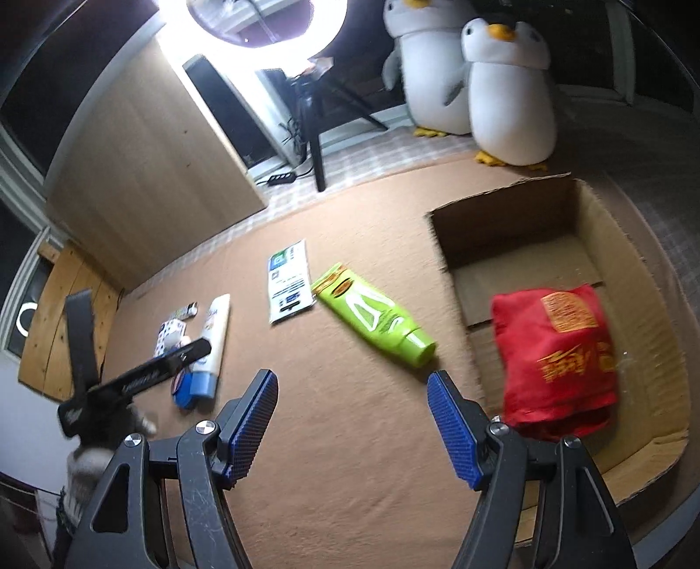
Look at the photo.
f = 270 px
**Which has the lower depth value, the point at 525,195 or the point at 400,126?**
point at 525,195

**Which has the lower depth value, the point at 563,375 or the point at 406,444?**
point at 563,375

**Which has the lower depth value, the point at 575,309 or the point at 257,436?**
point at 257,436

